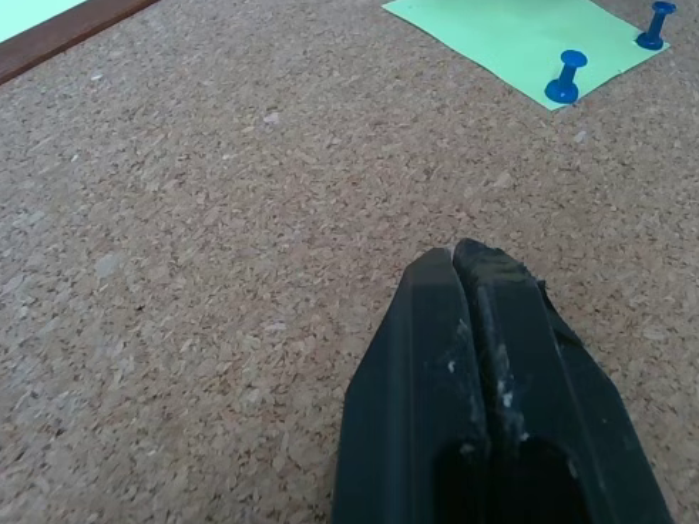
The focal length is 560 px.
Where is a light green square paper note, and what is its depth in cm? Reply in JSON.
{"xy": [513, 22], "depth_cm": 17.4}
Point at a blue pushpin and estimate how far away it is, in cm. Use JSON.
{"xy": [560, 91], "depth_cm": 14.6}
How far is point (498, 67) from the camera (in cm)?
15.6
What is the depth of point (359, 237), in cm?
11.6
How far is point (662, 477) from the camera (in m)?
0.083
